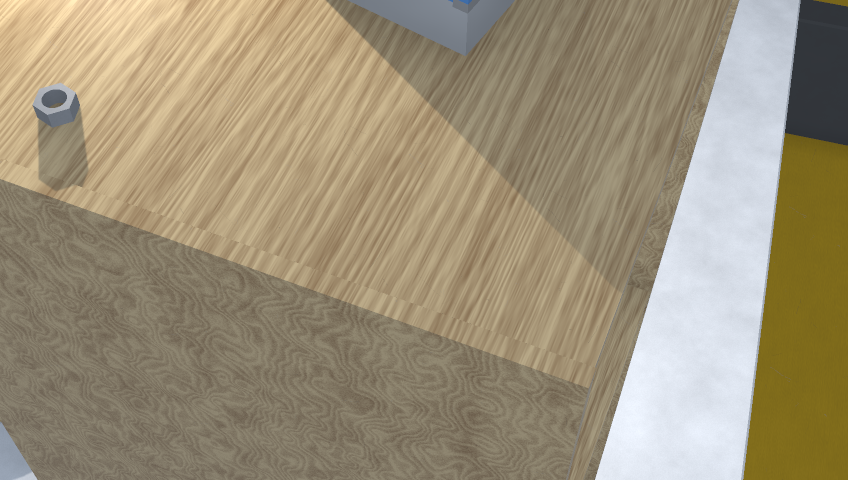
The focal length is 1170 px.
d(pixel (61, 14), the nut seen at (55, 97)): 44mm
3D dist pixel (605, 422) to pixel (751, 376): 205mm
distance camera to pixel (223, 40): 424mm
